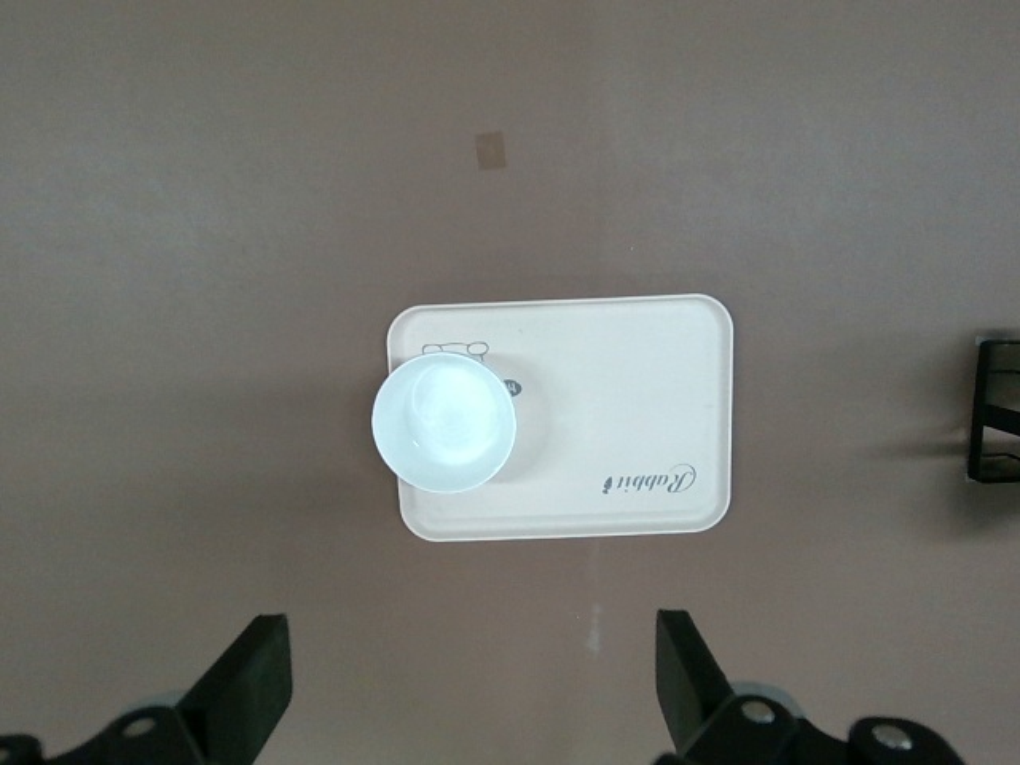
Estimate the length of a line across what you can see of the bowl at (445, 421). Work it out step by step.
True size ≈ 12.0 cm
Edges: (372, 423), (515, 423)
Size in the image = 515 − 372 = 143 px
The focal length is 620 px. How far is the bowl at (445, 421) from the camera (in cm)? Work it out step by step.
Depth = focal length × true size ÷ size in the image = 620 × 12.0 ÷ 143 = 52.0 cm
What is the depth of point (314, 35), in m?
0.513
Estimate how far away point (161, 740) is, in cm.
9.9
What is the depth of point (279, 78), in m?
0.519
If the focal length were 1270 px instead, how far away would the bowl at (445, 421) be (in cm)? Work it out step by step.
Depth = focal length × true size ÷ size in the image = 1270 × 12.0 ÷ 143 = 106.6 cm
